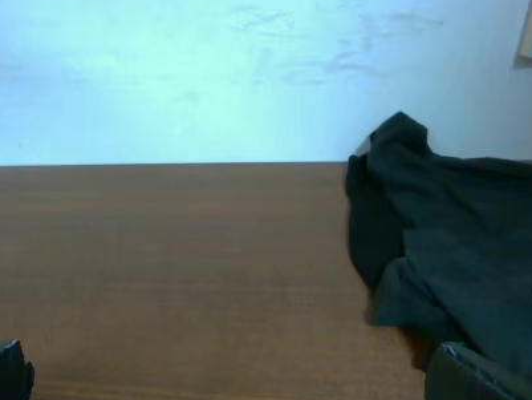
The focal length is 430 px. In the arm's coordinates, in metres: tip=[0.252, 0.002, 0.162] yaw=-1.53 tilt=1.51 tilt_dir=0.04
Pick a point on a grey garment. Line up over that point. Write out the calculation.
Grey garment: at (520, 279)
Where the gripper would land: below the image
Offset right in the image ≈ 0.219 m
Offset up in the image ≈ 0.197 m
Image right, in the arm's axes = (cos(yaw), sin(yaw)) = (cos(-1.53), sin(-1.53)) = (0.041, -0.999)
Image up, in the arm's axes = (-sin(yaw), cos(yaw)) = (0.999, 0.041)
Move = offset right × image right + offset up × image up = 0.219 × (0.041, -0.999) + 0.197 × (0.999, 0.041) = (0.206, -0.211) m
New position = tip + move = (0.252, 0.002) + (0.206, -0.211) = (0.458, -0.209) m
Length of the move = √(0.206² + (-0.211)²) = 0.295 m
Lined up before the move (within 0.02 m)? 0.295 ≥ 0.02, so no
